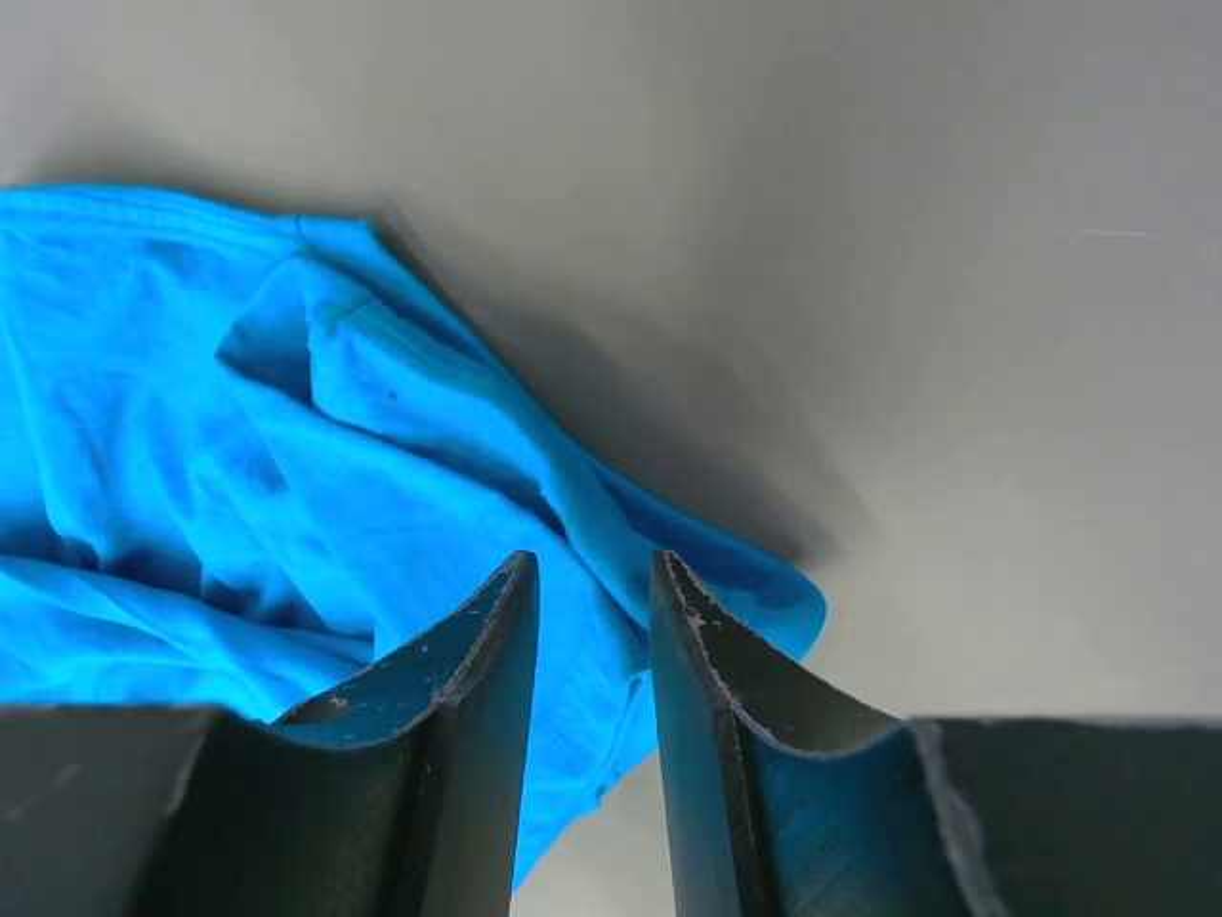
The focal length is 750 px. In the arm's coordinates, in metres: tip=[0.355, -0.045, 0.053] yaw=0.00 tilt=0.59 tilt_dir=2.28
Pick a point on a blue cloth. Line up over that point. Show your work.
Blue cloth: at (201, 381)
Going straight down, the gripper lands at: (628, 522)
Gap right in the picture ≈ -0.141 m
Gap up in the picture ≈ 0.009 m
Picture right, in the arm's axes = (cos(yaw), sin(yaw)) = (cos(0.00), sin(0.00)) = (1.000, 0.000)
Picture up, in the arm's axes = (-sin(yaw), cos(yaw)) = (0.000, 1.000)
Move = gap right × picture right + gap up × picture up = -0.141 × (1.000, 0.000) + 0.009 × (0.000, 1.000) = (-0.141, 0.009) m
Goal = tip + move = (0.355, -0.045) + (-0.141, 0.009) = (0.214, -0.036) m
Length of the move = √((-0.141)² + 0.009²) = 0.141 m
Lined up before moving (within 0.02 m)? 0.141 ≥ 0.02, so no
